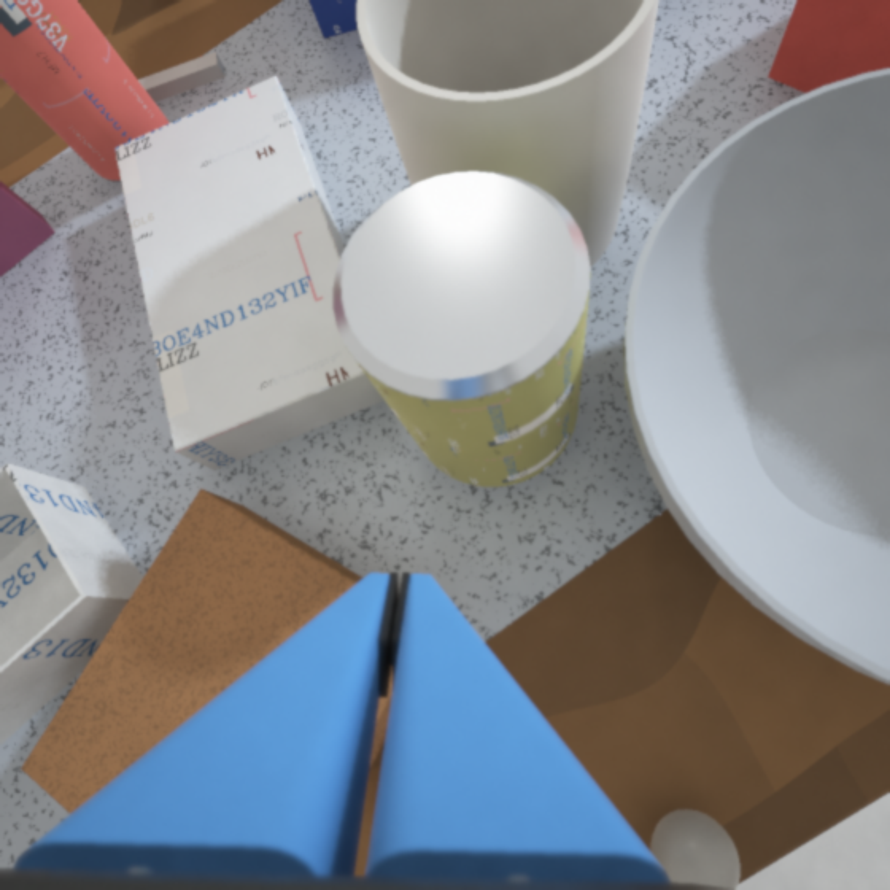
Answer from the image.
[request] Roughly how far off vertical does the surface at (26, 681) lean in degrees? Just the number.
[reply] 0
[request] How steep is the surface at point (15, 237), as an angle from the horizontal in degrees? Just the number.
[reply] 90
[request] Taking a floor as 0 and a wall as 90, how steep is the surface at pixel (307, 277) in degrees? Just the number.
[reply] 0
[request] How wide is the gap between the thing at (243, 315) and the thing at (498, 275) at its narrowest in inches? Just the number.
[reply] 0.4
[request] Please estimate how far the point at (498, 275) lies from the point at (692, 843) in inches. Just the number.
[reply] 7.3
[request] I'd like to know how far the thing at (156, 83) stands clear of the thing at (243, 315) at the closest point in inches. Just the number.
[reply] 2.4
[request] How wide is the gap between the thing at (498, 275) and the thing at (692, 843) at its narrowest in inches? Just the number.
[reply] 5.0
